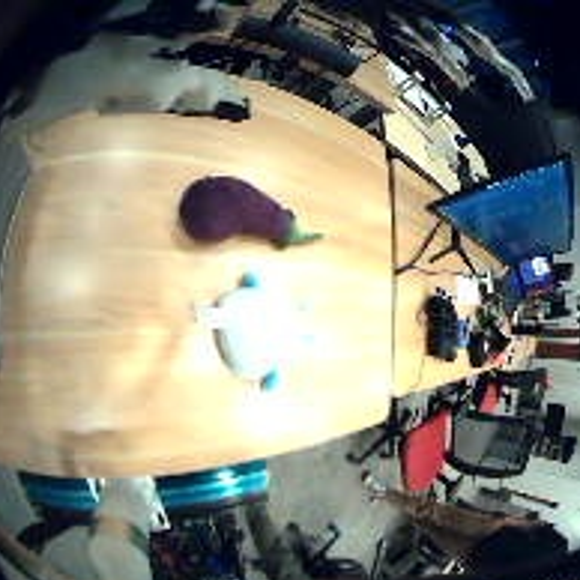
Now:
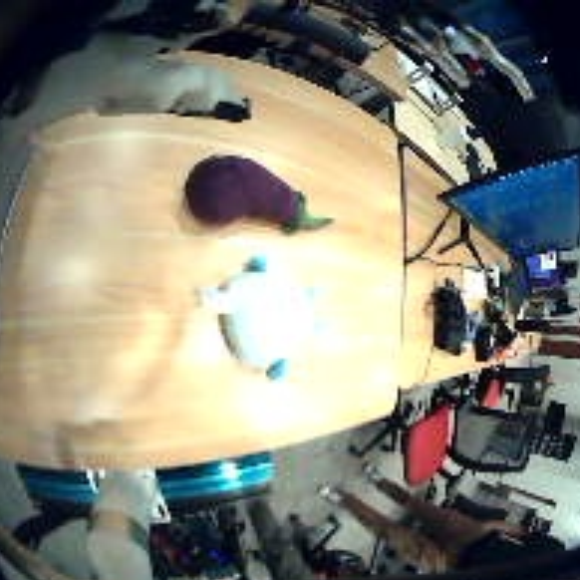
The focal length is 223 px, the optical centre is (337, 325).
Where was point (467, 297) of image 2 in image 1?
[459, 304]
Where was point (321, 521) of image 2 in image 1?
[321, 529]
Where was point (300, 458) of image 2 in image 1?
[299, 466]
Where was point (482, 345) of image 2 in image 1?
[476, 351]
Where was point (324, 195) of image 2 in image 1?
[315, 211]
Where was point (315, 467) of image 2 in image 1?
[314, 475]
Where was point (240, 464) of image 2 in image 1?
[237, 472]
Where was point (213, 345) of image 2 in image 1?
[209, 358]
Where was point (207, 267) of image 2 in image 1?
[202, 283]
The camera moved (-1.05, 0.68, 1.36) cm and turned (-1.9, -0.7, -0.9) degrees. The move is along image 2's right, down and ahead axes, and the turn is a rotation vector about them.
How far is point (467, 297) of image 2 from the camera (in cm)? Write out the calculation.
In image 1: (459, 304)
Lens distortion: too large to triangulate
Estimated depth ≈ 81.6 cm
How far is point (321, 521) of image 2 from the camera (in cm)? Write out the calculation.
In image 1: (321, 529)
Lens distortion: too large to triangulate
Estimated depth ≈ 128.3 cm
